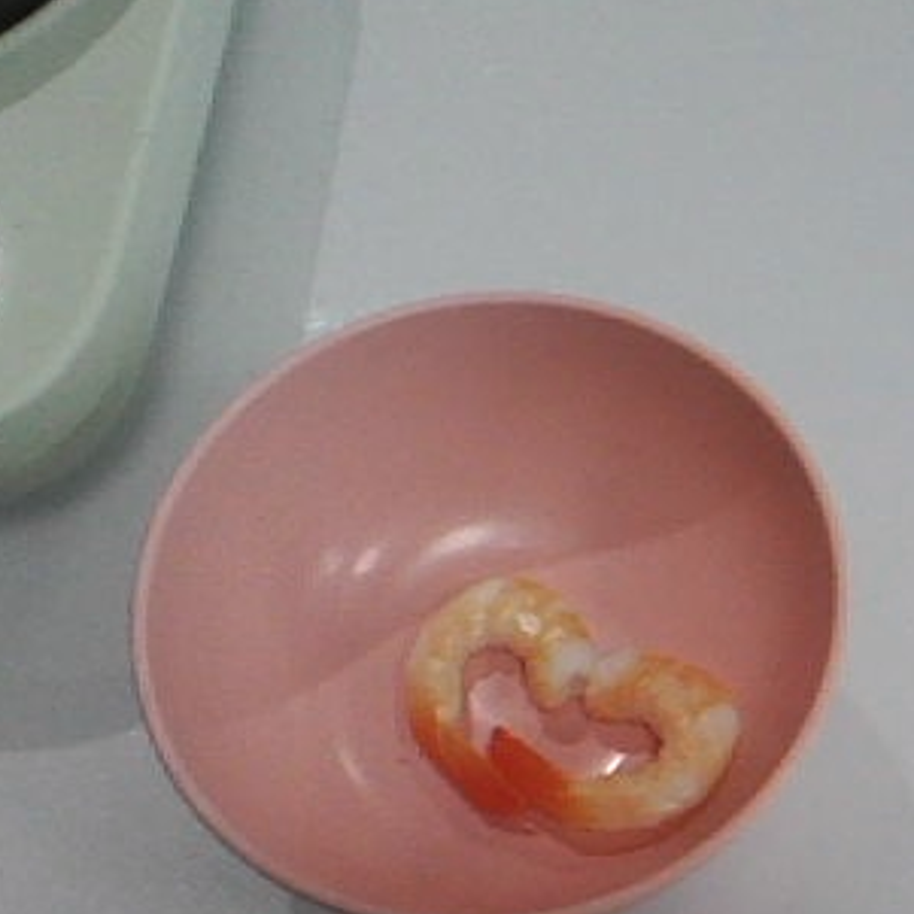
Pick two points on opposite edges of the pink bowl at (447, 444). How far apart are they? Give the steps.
Real size: about 13.2 cm
Edge pixels: (135, 613), (839, 613)
Size in the image = 839 - 135 = 704 px
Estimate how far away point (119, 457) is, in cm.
36.5
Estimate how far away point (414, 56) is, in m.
0.416
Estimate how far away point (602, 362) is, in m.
0.312
